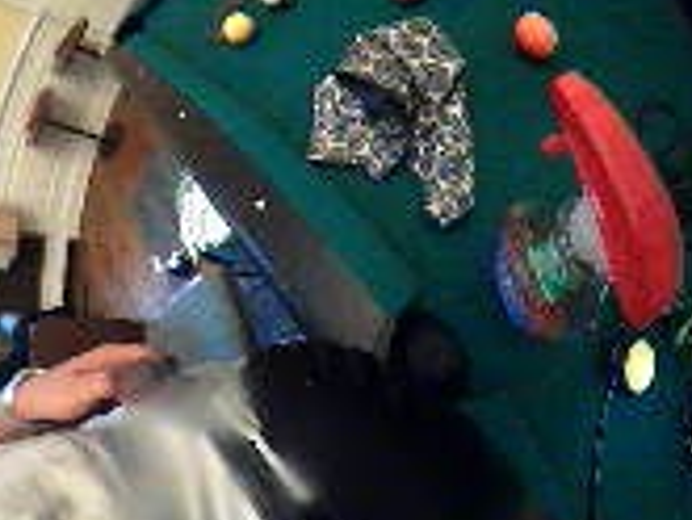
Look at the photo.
Would you say the surface at (438, 111) or the surface at (115, 140) is farther from the camera? Reply in plain English. Measured from the camera, the farther of the surface at (438, 111) and the surface at (115, 140) is the surface at (115, 140).
Would you say the surface at (27, 245) or the surface at (354, 241) is farther from the camera? Reply in plain English. Measured from the camera, the farther of the surface at (27, 245) and the surface at (354, 241) is the surface at (27, 245).
Would you say the surface at (69, 60) or the surface at (488, 153) is farther from the camera? Reply in plain English. Measured from the camera, the farther of the surface at (69, 60) and the surface at (488, 153) is the surface at (69, 60).
What's the 3D distance the surface at (115, 140) to the surface at (56, 178)? Reply in plain English. In the real scene, the surface at (115, 140) and the surface at (56, 178) are separated by 0.54 metres, point to point.
Checking: how far is the surface at (56, 178) from my camera right now? Reply in plain English. Along the camera's viewing axis, the surface at (56, 178) is 1.70 metres out.
Distance, the surface at (69, 60) to the surface at (354, 241)? Reply in plain English. In the real scene, the surface at (69, 60) and the surface at (354, 241) are separated by 2.50 metres, point to point.
Roughly how far is the surface at (27, 245) from the surface at (488, 153) in the actual scene? Reply in plain English. The surface at (488, 153) lies at a distance from the surface at (27, 245) of about 2.58 metres.
